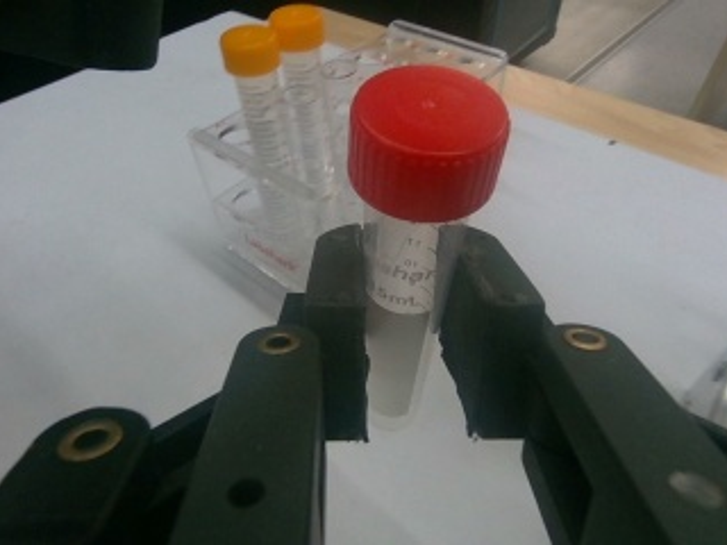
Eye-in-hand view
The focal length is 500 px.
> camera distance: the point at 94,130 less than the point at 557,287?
no
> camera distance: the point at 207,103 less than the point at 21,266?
no
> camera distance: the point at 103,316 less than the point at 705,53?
yes
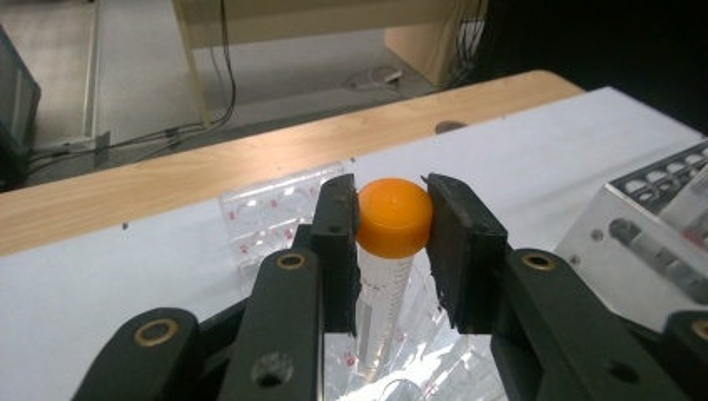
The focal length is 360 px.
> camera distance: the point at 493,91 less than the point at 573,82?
yes
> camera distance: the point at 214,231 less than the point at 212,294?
no
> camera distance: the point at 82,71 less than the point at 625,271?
no
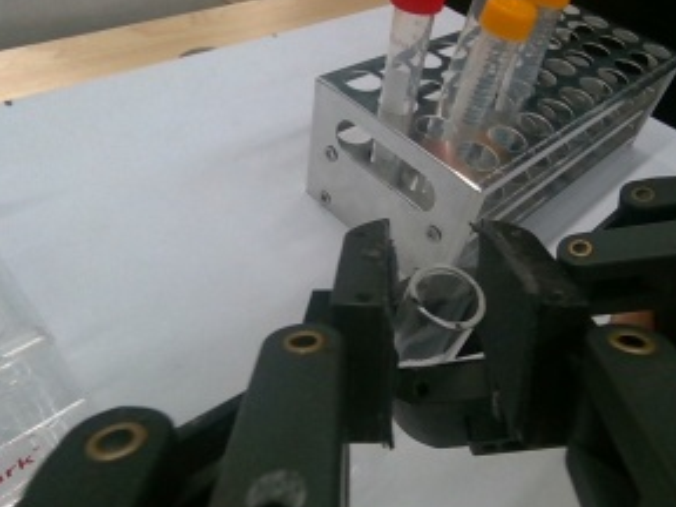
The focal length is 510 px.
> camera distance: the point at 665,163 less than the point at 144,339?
no
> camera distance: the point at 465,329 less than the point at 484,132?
yes
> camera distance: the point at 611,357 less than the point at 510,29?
yes
